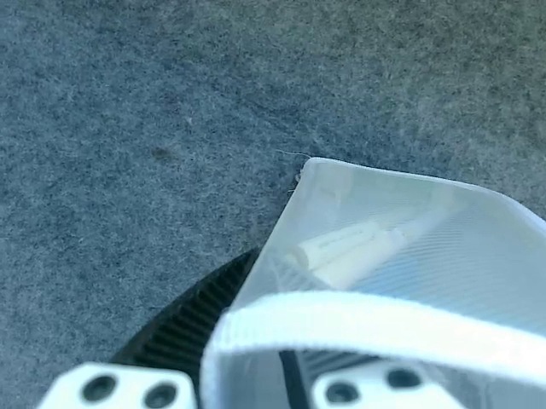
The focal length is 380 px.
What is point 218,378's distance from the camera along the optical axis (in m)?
0.082

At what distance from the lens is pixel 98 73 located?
0.230 metres

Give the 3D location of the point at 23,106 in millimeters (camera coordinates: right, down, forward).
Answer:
(-150, -62, 231)

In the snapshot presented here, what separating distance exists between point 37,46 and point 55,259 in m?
0.128

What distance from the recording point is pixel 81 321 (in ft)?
0.769

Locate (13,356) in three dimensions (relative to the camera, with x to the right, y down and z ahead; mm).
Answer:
(-160, 90, 235)

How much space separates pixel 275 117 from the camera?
0.230 m

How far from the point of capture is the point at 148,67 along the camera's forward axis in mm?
230

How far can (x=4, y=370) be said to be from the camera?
0.235m

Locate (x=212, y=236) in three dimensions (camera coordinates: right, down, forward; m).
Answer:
(-0.037, 0.016, 0.232)

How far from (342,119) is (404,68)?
4.7cm

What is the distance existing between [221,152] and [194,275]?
0.077m

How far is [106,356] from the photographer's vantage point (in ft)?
0.770

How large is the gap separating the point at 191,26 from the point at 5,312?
207 mm

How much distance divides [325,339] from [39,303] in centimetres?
21.8

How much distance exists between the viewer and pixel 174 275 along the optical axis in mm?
233

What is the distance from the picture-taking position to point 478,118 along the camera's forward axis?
0.229m
